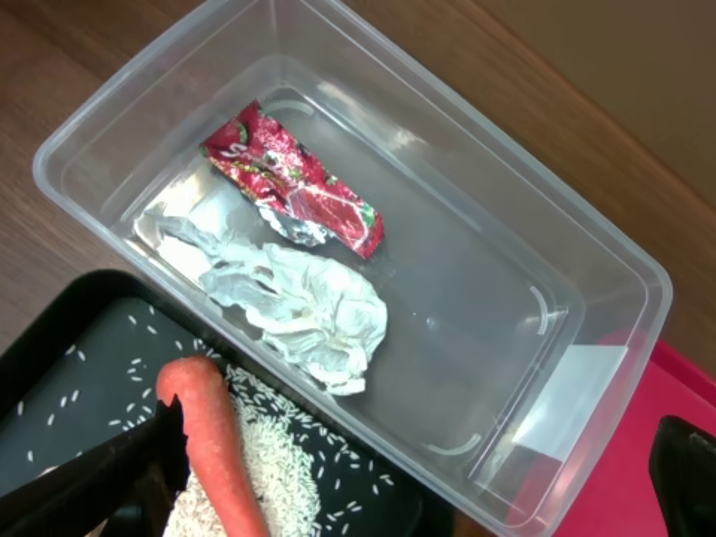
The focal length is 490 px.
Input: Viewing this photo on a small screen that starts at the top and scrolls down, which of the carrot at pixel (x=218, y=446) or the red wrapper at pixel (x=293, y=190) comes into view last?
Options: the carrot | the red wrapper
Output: the carrot
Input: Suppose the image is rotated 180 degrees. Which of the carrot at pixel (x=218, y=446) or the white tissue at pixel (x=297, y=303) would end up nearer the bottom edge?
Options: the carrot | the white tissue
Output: the white tissue
